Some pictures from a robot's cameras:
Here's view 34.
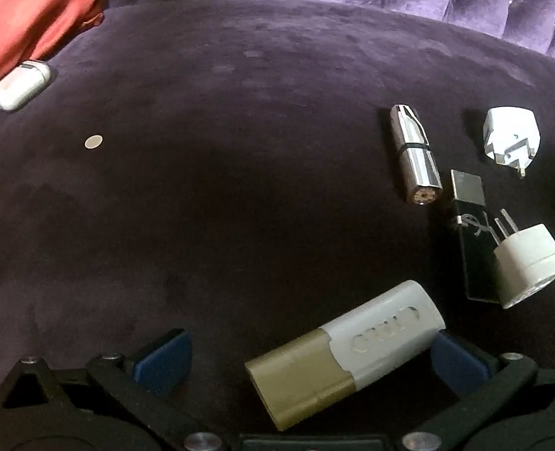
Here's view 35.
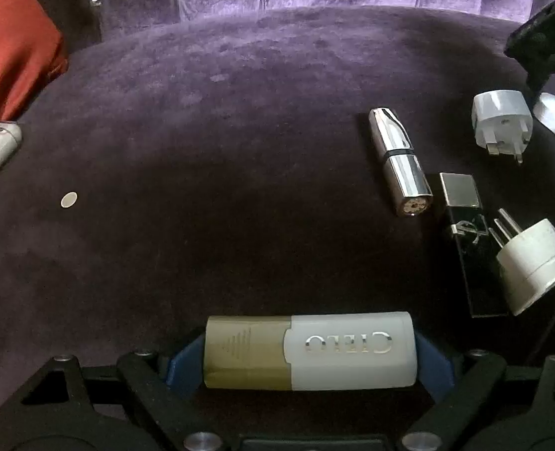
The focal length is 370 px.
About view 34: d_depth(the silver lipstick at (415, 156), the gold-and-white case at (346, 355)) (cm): 6.5
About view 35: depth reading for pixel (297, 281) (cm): 16.6
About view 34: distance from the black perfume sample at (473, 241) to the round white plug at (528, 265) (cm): 3.0
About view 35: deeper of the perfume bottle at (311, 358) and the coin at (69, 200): coin
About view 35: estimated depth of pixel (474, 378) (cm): 7.4
